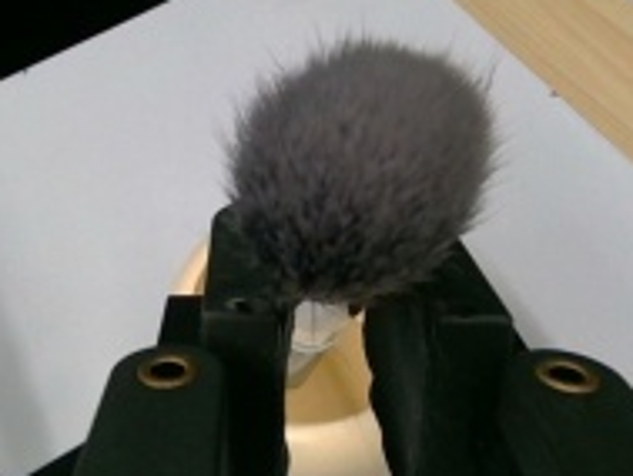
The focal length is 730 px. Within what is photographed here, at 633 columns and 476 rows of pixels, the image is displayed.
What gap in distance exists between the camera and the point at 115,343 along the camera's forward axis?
346 millimetres

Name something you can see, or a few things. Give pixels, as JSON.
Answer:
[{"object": "fluffy makeup brush", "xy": [360, 165]}]

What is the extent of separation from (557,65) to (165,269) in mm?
258

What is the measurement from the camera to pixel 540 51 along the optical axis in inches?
17.46

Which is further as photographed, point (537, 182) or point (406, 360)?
point (537, 182)

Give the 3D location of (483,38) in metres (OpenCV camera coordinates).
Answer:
(0.095, -0.115, 0.422)

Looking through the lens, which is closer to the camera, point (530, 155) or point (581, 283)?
point (581, 283)

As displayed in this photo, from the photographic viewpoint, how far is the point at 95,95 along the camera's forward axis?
1.420 feet

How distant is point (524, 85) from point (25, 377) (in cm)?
29.9

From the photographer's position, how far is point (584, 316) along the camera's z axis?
1.084ft

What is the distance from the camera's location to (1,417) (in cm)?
33.2

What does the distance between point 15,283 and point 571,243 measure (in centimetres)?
27.6

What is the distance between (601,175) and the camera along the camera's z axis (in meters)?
0.367

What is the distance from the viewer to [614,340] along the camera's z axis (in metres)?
0.324

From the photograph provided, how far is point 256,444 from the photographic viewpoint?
0.080 meters

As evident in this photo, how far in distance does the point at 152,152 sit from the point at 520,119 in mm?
201

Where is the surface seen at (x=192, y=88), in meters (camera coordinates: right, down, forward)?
(-0.074, -0.089, 0.427)

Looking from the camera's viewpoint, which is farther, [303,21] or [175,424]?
[303,21]
